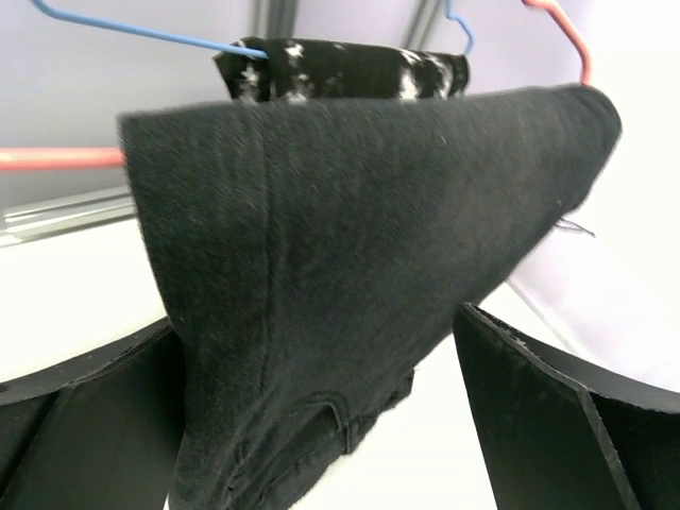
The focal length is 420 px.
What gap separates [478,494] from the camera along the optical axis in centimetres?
42.7

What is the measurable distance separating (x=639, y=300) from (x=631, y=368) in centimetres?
10.0

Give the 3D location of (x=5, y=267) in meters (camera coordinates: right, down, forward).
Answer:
(-0.360, 0.009, 0.443)

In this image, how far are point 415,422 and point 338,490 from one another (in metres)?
0.115

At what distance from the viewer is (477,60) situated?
60.4cm

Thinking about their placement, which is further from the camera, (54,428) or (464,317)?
(464,317)

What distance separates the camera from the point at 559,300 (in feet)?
2.008

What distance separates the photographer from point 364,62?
13.28 inches

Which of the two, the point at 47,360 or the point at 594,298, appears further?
the point at 594,298

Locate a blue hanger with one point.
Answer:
(159,34)

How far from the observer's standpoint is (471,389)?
13.4 centimetres

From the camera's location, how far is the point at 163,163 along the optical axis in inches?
2.89

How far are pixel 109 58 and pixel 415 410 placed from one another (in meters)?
0.508

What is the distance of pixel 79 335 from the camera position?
420mm

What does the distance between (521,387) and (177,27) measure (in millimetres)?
501

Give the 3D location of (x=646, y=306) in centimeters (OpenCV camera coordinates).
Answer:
(38.7, 6.1, 51.9)

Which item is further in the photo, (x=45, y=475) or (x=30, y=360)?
(x=30, y=360)

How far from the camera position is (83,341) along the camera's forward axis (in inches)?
16.42

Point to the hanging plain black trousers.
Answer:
(319, 235)
